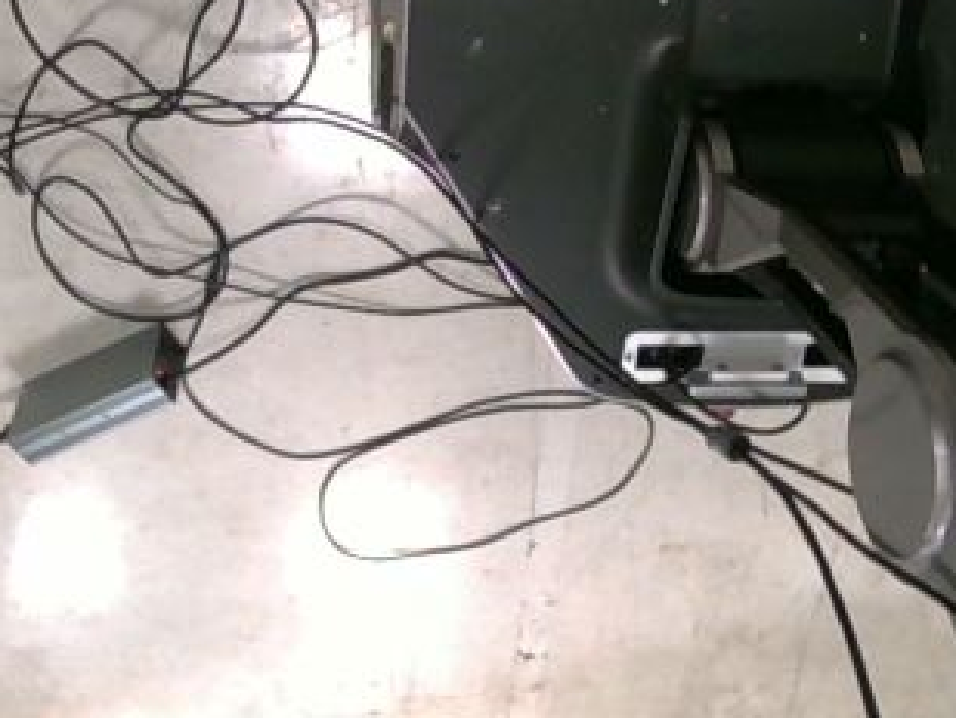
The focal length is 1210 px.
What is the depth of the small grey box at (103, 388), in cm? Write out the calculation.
Physical size ≈ 21.5 cm
Edges: (11, 430), (180, 354)
Apparent size = √((180 − 11)² + (430 − 354)²) = 185 px
Distance = focal length × physical size / apparent size = 1210 × 21.5 / 185 = 140.6 cm
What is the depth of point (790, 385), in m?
1.063
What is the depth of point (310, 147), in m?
1.301
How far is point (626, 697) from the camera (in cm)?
197.1
